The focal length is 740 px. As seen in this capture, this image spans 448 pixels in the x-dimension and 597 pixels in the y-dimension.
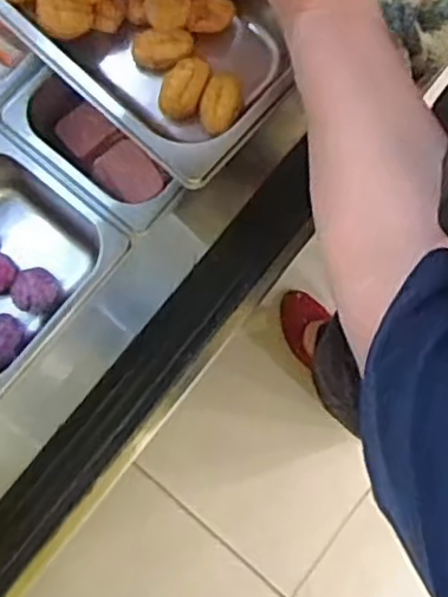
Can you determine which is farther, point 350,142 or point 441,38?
point 441,38

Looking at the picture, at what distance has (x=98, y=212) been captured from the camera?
57.6cm

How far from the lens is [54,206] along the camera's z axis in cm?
63.0

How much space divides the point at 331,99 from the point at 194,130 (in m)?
0.202

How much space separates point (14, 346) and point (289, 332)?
816 millimetres

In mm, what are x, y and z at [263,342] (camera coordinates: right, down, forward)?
(69, 75, 1365)

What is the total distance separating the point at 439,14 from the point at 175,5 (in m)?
0.214

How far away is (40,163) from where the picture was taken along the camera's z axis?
582 mm

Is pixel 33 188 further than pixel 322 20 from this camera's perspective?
Yes

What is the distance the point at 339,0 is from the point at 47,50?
22.4 cm

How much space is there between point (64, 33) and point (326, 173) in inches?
10.64

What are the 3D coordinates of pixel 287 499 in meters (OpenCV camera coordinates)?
(0.108, 0.340, 1.347)

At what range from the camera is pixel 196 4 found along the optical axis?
1.825 ft

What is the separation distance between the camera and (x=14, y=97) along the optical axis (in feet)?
1.925

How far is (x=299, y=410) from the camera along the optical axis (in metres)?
1.360

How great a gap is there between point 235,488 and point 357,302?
1043 millimetres

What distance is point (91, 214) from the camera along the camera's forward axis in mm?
576

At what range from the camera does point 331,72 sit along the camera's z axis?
41.0cm

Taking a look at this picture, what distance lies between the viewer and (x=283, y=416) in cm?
136.1

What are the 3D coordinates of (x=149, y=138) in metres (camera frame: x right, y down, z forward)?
(-0.054, -0.116, 0.524)

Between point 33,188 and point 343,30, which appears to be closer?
point 343,30
